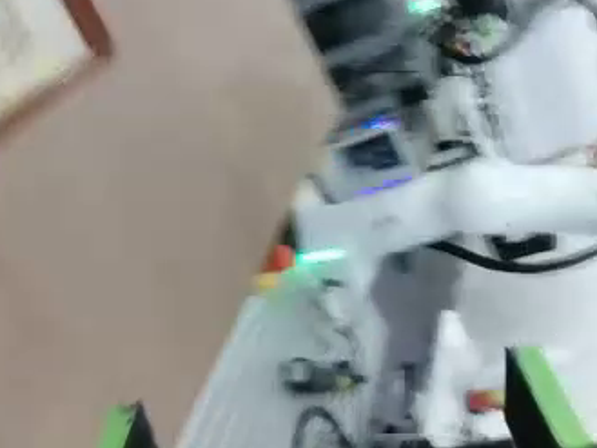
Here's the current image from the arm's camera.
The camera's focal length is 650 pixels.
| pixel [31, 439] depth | 471 millimeters |
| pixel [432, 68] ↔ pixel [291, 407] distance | 1966 millimeters |
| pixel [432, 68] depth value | 2655 millimeters |
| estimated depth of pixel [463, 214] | 1051 millimeters |
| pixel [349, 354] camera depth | 1227 millimeters |
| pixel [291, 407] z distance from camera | 1033 millimeters |
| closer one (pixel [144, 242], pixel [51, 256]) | Pixel [51, 256] |
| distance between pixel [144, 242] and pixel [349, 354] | 675 millimeters |
